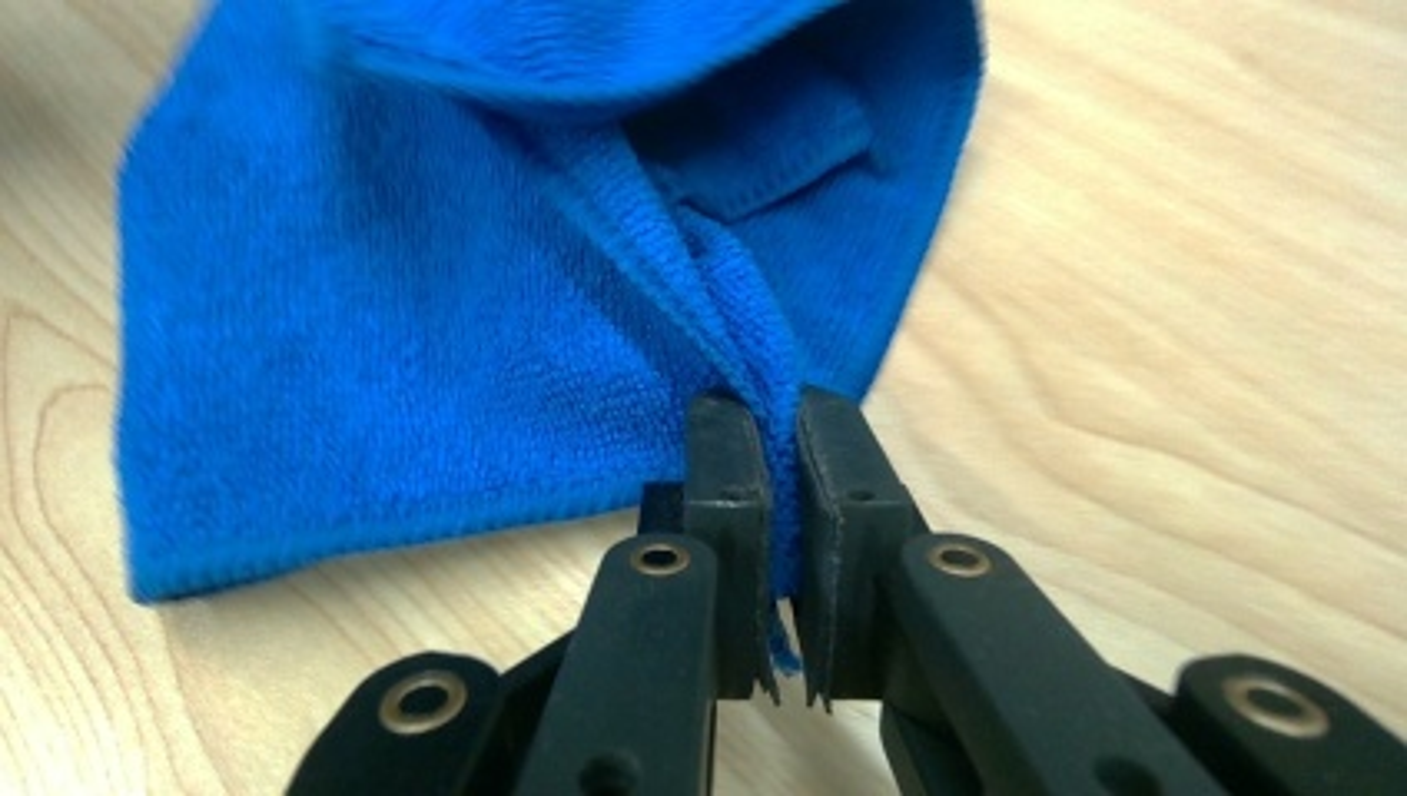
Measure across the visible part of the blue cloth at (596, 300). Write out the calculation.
Real size ≈ 13.9 cm
Edges: (121, 300), (904, 300)
Apparent size = 904 - 121 = 783 px
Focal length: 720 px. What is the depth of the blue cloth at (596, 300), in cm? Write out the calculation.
Depth = focal length · real size / apparent size = 720 · 13.9 / 783 = 12.8 cm
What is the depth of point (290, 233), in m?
0.13
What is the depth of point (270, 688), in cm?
11.1
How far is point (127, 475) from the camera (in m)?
0.10
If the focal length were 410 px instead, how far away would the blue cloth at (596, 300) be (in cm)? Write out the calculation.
Depth = focal length · real size / apparent size = 410 · 13.9 / 783 = 7.3 cm
